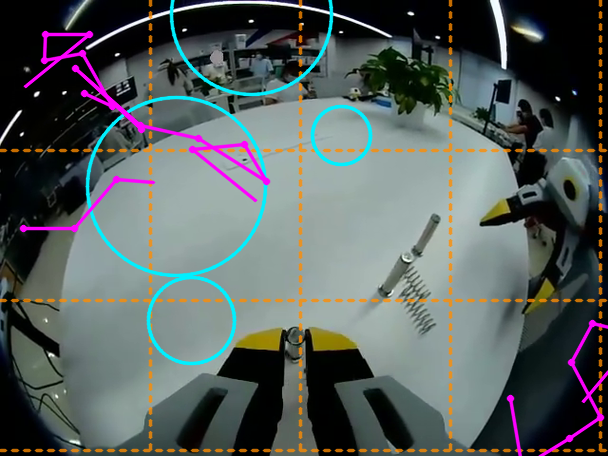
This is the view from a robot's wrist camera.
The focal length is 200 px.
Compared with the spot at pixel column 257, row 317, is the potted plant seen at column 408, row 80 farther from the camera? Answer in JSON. {"estimate": true}
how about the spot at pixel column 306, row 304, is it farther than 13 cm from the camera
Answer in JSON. {"estimate": true}
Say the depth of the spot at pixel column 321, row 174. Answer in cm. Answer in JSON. {"estimate_cm": 34.7}
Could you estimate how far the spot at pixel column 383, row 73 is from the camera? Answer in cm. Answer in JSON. {"estimate_cm": 49.8}
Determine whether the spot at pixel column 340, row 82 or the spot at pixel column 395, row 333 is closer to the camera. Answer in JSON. {"estimate": "spot at pixel column 395, row 333"}
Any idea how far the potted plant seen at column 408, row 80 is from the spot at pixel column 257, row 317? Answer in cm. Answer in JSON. {"estimate_cm": 78.8}
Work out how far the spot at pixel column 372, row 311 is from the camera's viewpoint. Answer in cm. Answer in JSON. {"estimate_cm": 17.5}
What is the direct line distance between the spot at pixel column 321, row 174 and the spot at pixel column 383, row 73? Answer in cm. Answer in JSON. {"estimate_cm": 56.3}
